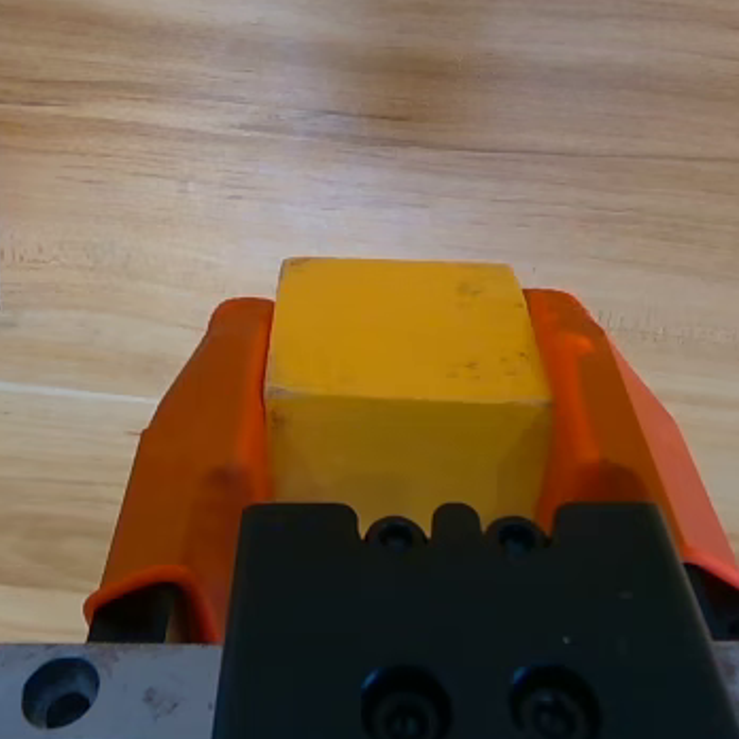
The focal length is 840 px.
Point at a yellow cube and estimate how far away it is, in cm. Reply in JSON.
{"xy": [406, 376], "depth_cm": 11.9}
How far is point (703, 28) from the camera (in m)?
0.23
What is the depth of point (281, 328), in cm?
12.7
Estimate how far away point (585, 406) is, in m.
0.11
